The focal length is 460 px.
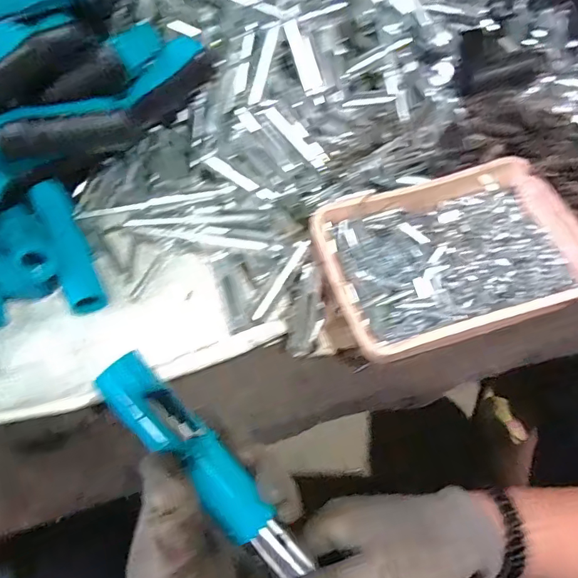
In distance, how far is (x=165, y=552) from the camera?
0.699 ft

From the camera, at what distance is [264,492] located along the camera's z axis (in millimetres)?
244

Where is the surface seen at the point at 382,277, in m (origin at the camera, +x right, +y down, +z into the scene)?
(0.074, -0.009, 0.358)

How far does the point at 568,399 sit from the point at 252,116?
18.18 inches

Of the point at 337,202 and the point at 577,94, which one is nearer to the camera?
the point at 337,202

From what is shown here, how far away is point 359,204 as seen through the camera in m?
0.385

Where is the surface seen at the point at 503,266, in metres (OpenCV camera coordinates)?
(0.177, -0.018, 0.374)

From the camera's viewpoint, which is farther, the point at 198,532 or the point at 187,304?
the point at 187,304

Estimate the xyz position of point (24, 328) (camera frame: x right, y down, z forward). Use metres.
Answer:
(-0.216, 0.033, 0.375)

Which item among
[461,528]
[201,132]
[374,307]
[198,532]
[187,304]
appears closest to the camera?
[198,532]

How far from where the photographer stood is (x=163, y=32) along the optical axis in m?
0.459

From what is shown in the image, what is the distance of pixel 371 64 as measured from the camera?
465mm

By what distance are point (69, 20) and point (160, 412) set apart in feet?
1.107

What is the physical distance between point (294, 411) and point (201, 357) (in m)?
0.082

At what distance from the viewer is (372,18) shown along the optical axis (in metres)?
0.478

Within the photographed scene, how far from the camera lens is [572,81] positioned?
0.497 meters

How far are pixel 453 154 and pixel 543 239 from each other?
0.352 ft

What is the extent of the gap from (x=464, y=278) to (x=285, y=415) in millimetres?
182

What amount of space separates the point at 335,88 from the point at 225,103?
0.341ft

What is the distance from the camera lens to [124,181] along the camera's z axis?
1.385ft

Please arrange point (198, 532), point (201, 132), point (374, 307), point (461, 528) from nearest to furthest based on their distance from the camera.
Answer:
point (198, 532) < point (461, 528) < point (374, 307) < point (201, 132)

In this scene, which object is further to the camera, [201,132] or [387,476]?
[387,476]

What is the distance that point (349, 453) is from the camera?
855 mm
